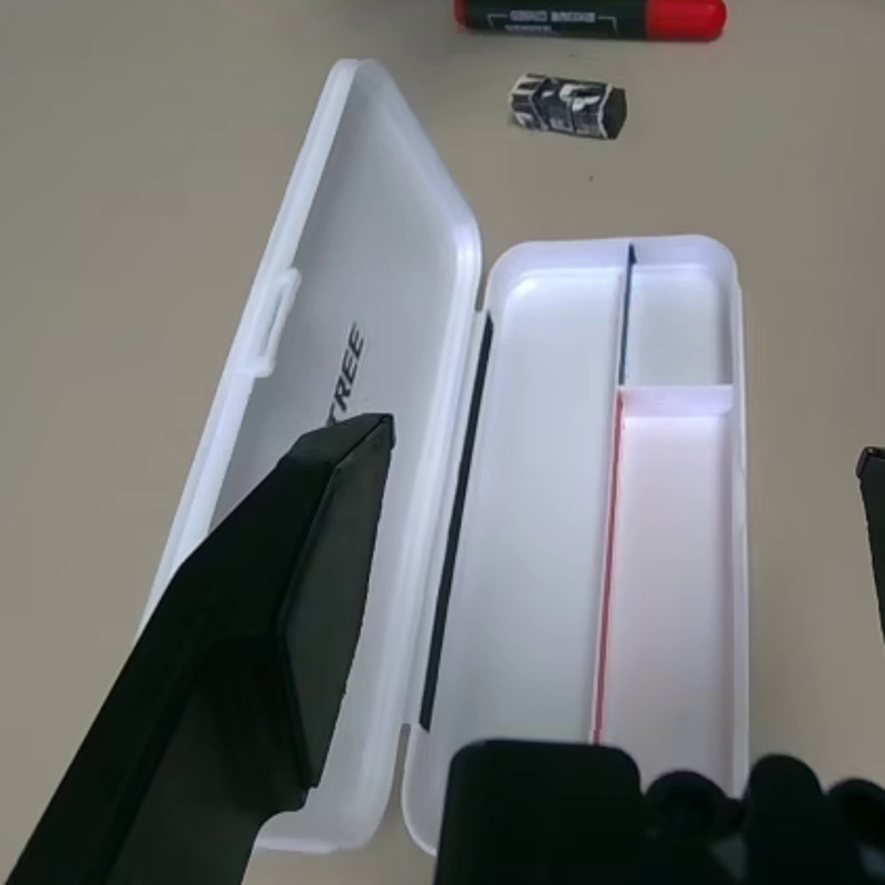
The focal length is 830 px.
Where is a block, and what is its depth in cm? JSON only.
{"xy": [571, 108], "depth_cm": 32.9}
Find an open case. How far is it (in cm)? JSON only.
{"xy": [676, 556], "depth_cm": 23.7}
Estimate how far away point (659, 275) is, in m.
0.290
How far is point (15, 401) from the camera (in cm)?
31.6
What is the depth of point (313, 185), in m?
0.210
